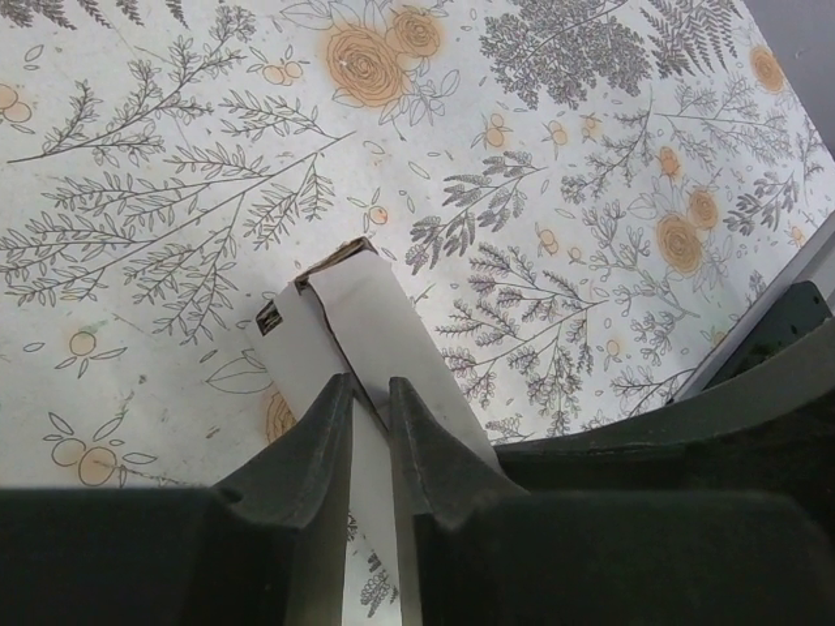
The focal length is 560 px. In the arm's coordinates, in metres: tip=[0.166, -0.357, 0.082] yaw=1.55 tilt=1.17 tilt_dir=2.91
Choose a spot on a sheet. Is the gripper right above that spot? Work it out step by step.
Sheet: at (105, 159)
Spot straight below the gripper: (374, 389)
Error right in the image ≈ -0.074 m
Error up in the image ≈ 0.090 m
Image right, in the arm's axes = (cos(yaw), sin(yaw)) = (cos(1.55), sin(1.55)) = (0.021, 1.000)
Image up, in the arm's axes = (-sin(yaw), cos(yaw)) = (-1.000, 0.021)
Move = error right × image right + error up × image up = -0.074 × (0.021, 1.000) + 0.090 × (-1.000, 0.021) = (-0.092, -0.072) m
Target = tip + move = (0.166, -0.357) + (-0.092, -0.072) = (0.074, -0.429) m
Length of the move = √((-0.092)² + (-0.072)²) = 0.117 m
Lined up (within 0.02 m)? 0.117 ≥ 0.02, so no
